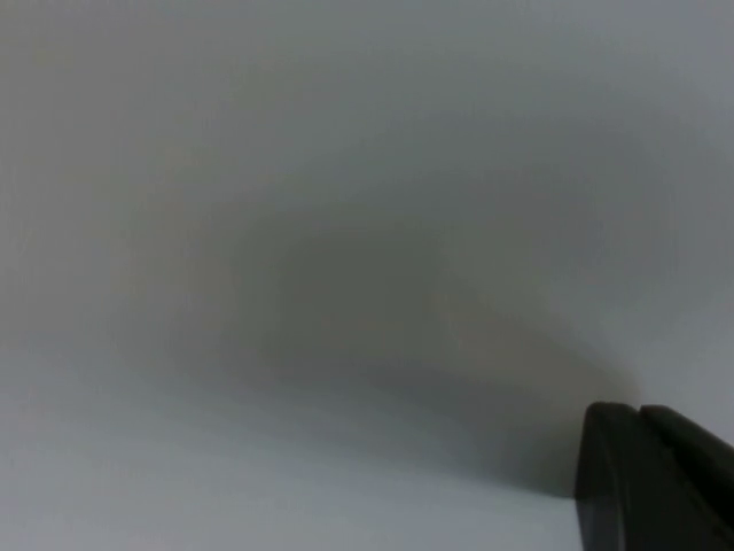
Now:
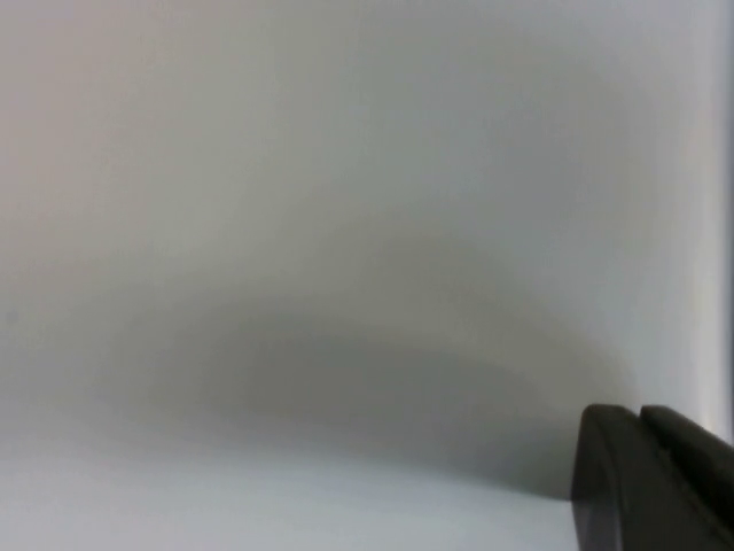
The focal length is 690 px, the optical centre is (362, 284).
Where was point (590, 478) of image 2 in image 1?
on the gripper
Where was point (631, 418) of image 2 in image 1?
on the gripper
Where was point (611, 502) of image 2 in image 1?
on the gripper
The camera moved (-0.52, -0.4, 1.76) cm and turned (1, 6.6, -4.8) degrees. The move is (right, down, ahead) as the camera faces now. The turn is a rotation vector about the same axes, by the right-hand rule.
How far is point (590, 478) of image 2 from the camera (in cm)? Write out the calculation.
Same point in image 1: it moves with the camera, so can't triangulate
Depth ≈ 10.5 cm
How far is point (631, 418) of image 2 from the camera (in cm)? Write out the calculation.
Same point in image 1: it moves with the camera, so can't triangulate
Depth ≈ 10.5 cm
